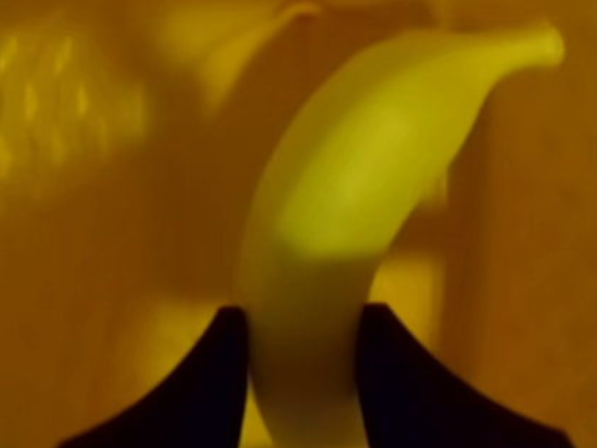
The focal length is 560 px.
Q: What's the camera's distance to the spot at pixel column 115, row 262?
A. 5 cm B. 19 cm C. 10 cm
A: B. 19 cm
Q: How far back from the lens is the spot at pixel column 171, row 279?
A. 20 cm B. 33 cm
A: A. 20 cm
Q: What is the depth value of the spot at pixel column 241, row 128?
A. 19 cm B. 86 cm C. 40 cm D. 9 cm
A: A. 19 cm
Q: Roughly how far is the spot at pixel column 115, row 262 from the spot at pixel column 241, row 128 in the actual scene?
A. 7 cm B. 11 cm
A: A. 7 cm
Q: Find the depth of the spot at pixel column 159, row 52.
A. 18 cm B. 11 cm C. 7 cm
A: A. 18 cm
Q: camera to the spot at pixel column 153, row 289 distance pls
A. 9 cm B. 13 cm C. 29 cm D. 20 cm
A: D. 20 cm
Q: Length of the straight line joining the spot at pixel column 159, row 52 and the spot at pixel column 171, row 279?
A. 8 cm B. 4 cm
A: A. 8 cm
